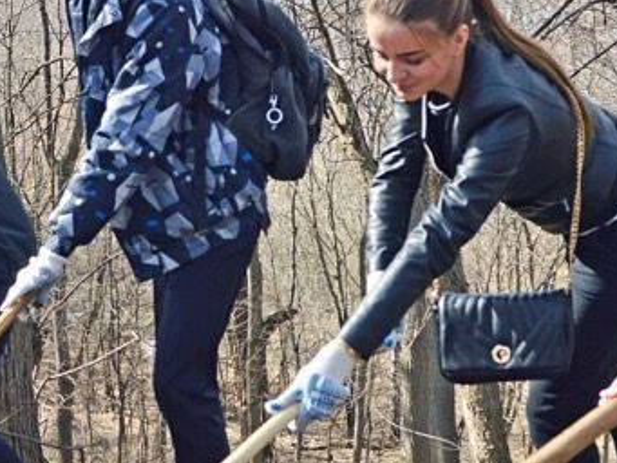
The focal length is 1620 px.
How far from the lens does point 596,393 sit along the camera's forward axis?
4.61 m

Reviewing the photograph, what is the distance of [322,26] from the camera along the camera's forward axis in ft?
31.8

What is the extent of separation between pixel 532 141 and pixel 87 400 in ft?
38.8

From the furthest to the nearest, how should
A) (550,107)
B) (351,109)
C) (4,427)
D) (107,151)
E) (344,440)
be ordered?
(344,440), (351,109), (4,427), (107,151), (550,107)

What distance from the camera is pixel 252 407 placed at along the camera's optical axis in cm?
1482

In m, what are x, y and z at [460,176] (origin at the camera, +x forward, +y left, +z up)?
(4.11, -0.39, 0.14)

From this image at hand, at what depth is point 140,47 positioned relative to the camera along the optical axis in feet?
17.0

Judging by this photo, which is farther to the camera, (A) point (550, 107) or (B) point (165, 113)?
(B) point (165, 113)

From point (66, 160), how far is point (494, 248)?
18.2 ft

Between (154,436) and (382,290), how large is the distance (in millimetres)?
15935

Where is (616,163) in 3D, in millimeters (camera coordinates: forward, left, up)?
(4505, -862, 191)

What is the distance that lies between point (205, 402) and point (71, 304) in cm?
1425

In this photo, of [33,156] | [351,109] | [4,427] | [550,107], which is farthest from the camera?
[33,156]

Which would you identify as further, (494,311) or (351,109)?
(351,109)

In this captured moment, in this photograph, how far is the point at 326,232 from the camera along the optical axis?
20.6 meters

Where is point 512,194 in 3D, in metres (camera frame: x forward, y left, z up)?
(4.46, -0.56, 0.10)

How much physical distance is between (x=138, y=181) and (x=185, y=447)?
0.87 metres

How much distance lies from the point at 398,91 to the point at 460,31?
22cm

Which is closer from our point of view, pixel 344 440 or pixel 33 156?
pixel 33 156

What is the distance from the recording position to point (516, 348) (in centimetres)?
436

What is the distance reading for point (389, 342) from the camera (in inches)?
168

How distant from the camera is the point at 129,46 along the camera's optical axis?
526cm

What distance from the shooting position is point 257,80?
537 centimetres
